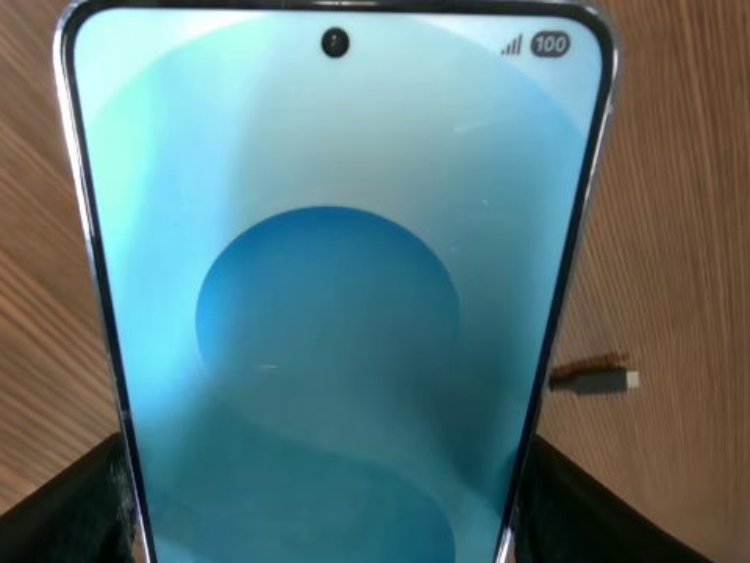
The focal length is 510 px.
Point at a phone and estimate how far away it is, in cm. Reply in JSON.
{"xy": [335, 149], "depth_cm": 6.8}
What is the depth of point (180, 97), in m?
0.066
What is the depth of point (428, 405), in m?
0.082
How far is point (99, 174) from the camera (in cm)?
6.9
